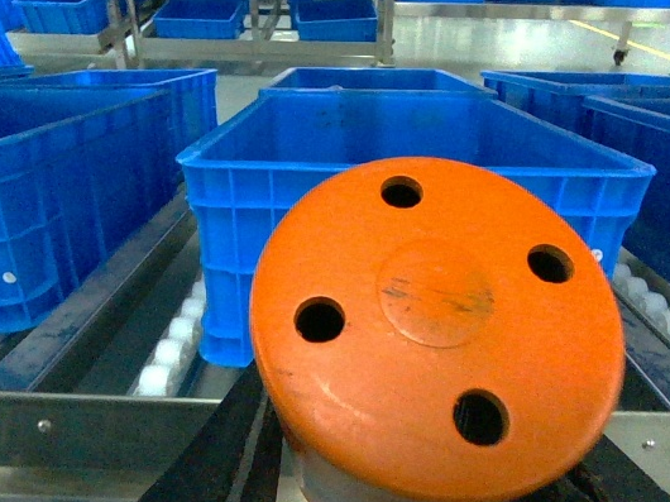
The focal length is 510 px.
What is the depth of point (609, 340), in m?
0.064
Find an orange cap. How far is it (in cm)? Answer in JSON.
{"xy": [438, 326], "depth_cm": 6.1}
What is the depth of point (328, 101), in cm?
72.2
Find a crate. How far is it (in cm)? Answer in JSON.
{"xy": [252, 167], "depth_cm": 32.6}
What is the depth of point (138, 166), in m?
0.658
